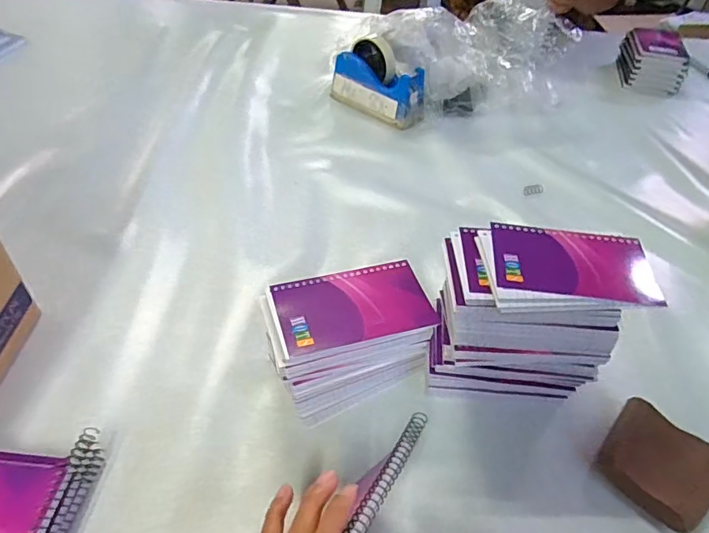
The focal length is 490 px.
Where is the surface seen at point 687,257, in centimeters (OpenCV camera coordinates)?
(42.0, -1.1, 62.4)

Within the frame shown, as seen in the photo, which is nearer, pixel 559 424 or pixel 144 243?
pixel 559 424

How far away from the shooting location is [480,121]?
0.852 m

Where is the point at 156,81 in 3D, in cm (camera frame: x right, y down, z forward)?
(-38.7, -36.1, 96.7)

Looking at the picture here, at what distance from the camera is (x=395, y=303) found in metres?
0.427

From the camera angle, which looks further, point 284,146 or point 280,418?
point 284,146

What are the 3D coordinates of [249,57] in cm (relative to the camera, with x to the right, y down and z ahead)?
(-22.2, -44.0, 104.4)

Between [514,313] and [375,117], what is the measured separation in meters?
0.540

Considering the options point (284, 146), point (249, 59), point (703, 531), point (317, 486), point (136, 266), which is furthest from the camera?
point (249, 59)

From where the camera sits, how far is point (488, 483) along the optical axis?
1.361 ft

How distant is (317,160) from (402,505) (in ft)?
1.592

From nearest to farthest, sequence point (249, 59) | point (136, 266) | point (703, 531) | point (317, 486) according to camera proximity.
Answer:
1. point (317, 486)
2. point (703, 531)
3. point (136, 266)
4. point (249, 59)

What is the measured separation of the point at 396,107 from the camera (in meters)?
0.801

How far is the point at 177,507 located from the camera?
378mm

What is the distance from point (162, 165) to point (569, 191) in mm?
592

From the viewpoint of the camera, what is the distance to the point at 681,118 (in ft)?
3.081

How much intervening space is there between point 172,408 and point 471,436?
0.266 metres

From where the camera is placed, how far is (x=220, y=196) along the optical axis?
0.657 metres

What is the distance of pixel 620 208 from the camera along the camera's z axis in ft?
2.317

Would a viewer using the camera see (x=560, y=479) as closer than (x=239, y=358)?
Yes

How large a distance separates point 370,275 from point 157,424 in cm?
22.5

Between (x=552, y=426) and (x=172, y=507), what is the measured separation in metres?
0.332

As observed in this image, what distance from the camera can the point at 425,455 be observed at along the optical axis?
1.412 feet
